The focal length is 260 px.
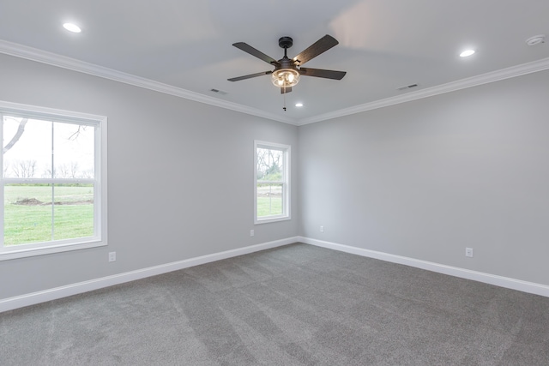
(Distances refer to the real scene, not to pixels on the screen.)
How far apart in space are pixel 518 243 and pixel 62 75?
5882 millimetres

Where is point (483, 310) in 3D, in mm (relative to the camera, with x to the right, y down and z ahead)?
(2169, 1327, 2691)

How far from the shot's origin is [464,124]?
3.66 metres

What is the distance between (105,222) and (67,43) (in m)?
2.02

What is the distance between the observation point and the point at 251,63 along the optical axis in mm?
3033

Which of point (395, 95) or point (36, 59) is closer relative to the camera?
point (36, 59)

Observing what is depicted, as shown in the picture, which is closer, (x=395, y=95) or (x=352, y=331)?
(x=352, y=331)

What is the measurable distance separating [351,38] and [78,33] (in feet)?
8.61

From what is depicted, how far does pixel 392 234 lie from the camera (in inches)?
172

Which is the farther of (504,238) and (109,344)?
(504,238)

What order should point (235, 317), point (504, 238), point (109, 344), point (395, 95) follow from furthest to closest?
point (395, 95)
point (504, 238)
point (235, 317)
point (109, 344)

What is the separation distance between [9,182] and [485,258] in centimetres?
580

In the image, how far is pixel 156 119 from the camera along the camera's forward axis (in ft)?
12.3

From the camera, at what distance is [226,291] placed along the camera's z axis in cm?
315

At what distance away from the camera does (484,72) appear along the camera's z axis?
3.34 metres

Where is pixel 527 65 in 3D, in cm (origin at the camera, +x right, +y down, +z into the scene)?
(304, -141, 311)

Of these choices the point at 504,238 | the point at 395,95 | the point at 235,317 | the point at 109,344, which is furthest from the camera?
the point at 395,95

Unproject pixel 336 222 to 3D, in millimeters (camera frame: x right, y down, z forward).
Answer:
(1226, 778, 5109)

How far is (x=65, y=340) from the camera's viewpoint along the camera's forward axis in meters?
2.18

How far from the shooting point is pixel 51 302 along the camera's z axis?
9.36 ft

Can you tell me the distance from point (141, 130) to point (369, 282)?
3.73m

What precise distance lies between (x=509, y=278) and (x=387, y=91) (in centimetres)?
299

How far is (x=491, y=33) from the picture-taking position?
249 centimetres
